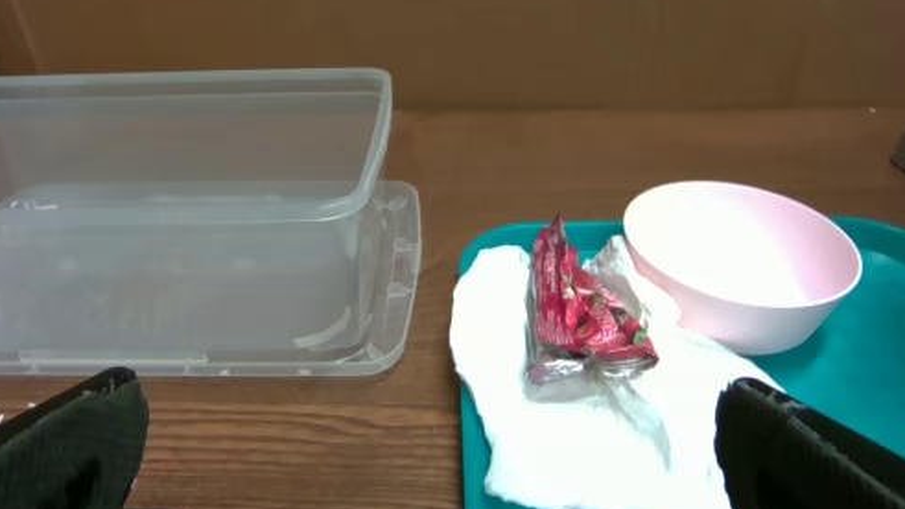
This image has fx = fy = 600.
Question: Which way to the red snack wrapper from the tool tip, left or right?
Answer: Right.

Question: what's the forward distance to the red snack wrapper from the fingertips along the gripper's axis
Answer: 16.8 cm.

Question: Measure how far the white napkin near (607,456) is from the gripper's fingertips.
Answer: 19.4 cm.

